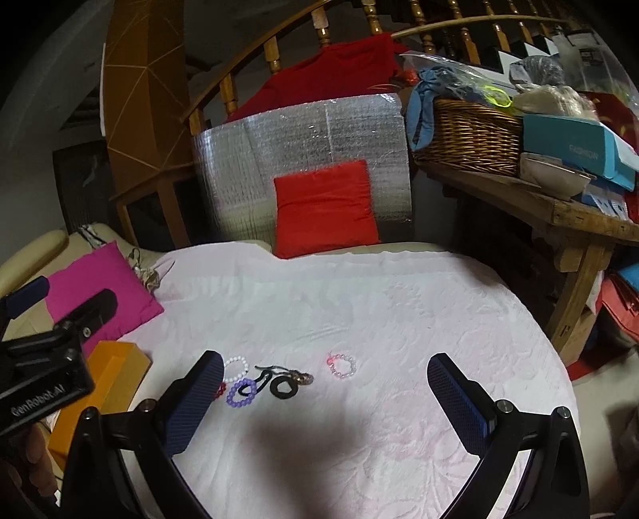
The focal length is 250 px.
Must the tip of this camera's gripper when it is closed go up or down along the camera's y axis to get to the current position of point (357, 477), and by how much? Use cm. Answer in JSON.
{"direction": "down", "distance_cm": 20.2}

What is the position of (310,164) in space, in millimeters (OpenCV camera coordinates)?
(-57, -518, 1002)

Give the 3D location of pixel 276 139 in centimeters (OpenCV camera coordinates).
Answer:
(-20.6, -63.1, 94.8)

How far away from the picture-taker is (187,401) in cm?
7.2

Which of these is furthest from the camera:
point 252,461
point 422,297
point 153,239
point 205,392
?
point 153,239

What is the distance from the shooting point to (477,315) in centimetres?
42.8

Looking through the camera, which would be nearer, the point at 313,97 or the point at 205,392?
the point at 205,392

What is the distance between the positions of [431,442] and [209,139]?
133.4cm

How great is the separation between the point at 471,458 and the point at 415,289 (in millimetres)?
397

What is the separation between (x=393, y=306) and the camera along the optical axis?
1.672 feet

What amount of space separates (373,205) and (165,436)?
1124 millimetres

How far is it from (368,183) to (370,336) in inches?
29.38

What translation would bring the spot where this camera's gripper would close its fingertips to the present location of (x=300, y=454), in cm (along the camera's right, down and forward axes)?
(-3.1, 19.1, 13.5)

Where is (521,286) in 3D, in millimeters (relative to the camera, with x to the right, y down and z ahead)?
(661, 17, 626)

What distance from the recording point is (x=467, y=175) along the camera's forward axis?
53.9cm

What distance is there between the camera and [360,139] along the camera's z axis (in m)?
0.913

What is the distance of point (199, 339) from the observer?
1.667 feet

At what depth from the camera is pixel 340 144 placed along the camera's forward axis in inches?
36.94

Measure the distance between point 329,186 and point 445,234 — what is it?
0.612 m

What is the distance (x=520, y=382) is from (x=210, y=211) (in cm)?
136.8

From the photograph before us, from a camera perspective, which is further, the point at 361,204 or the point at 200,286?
the point at 361,204

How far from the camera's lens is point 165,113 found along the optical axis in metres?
0.798

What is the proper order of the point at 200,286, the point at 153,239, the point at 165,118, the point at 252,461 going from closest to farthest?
the point at 252,461, the point at 200,286, the point at 165,118, the point at 153,239

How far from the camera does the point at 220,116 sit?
98.7 cm

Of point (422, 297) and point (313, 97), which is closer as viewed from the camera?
point (422, 297)

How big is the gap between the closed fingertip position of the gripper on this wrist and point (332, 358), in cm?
29.3

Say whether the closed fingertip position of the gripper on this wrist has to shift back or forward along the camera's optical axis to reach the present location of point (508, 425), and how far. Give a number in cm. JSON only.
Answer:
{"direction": "back", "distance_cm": 7.8}
